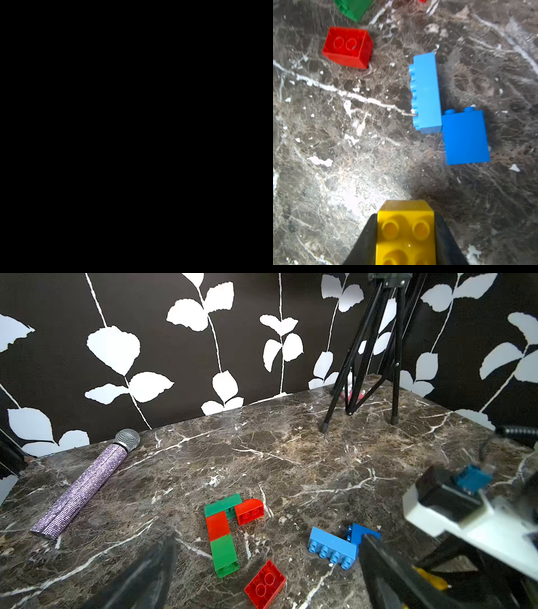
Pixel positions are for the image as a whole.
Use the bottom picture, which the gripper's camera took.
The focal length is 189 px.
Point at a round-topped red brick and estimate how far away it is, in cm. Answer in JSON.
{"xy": [250, 511], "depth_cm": 31.3}
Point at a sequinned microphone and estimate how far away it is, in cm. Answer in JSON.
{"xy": [84, 485], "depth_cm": 35.4}
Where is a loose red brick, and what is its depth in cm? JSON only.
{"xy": [265, 583], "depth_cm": 24.8}
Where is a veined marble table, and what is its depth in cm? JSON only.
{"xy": [291, 453], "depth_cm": 45.4}
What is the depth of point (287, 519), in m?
0.334
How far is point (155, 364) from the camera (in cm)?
48.3
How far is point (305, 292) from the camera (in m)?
0.524
